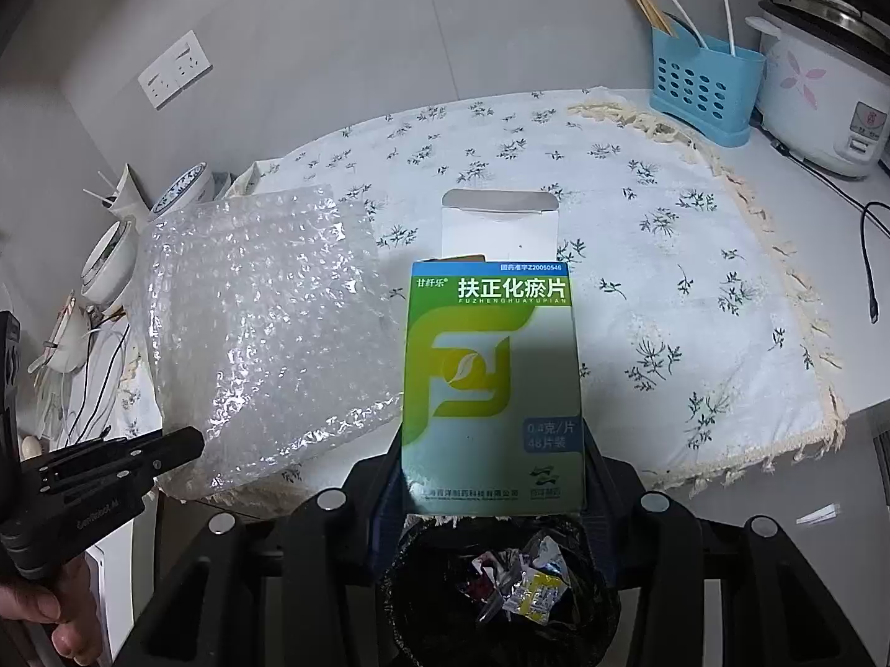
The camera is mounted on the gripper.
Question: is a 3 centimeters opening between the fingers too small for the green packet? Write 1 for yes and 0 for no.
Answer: 1

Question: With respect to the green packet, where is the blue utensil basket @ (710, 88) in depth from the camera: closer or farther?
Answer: Farther.

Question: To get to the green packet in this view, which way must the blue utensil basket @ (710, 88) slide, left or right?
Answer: Left.

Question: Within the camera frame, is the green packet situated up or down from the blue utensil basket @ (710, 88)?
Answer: Down.

